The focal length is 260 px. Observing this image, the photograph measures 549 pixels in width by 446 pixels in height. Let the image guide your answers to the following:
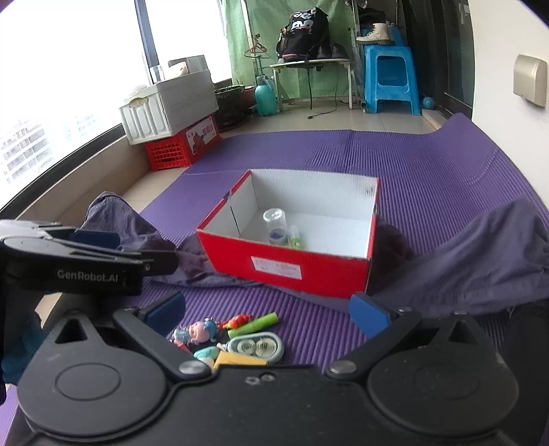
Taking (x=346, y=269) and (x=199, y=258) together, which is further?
(x=199, y=258)

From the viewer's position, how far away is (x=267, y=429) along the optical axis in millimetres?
38

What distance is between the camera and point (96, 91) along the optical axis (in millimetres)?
827

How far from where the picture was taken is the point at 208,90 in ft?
3.521

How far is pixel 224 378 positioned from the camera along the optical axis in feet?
0.172

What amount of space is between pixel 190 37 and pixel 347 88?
116.1 centimetres

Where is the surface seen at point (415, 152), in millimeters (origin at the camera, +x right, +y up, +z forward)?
(526, 296, 788)

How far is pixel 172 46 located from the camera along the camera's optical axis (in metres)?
1.198

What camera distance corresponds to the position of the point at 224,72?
1754mm

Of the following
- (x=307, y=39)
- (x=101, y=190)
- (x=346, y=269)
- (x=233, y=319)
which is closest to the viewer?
(x=346, y=269)

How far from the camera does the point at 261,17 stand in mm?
1355

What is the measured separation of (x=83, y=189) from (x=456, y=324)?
3.586ft

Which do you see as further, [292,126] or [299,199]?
[292,126]

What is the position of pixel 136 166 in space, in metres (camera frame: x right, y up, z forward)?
(-0.610, 0.305, 1.022)

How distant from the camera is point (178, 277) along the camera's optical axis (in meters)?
0.454

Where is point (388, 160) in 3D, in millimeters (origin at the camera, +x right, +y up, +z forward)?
(393, 245, 761)

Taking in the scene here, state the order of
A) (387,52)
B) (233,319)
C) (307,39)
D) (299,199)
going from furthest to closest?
(307,39) → (387,52) → (299,199) → (233,319)

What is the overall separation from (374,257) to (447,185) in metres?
0.405

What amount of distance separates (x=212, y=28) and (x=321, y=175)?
1.927 m

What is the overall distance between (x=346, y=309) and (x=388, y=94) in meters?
1.374

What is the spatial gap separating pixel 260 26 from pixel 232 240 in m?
1.815

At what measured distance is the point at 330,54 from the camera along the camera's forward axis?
47.46 inches

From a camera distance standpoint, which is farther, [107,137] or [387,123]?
[387,123]
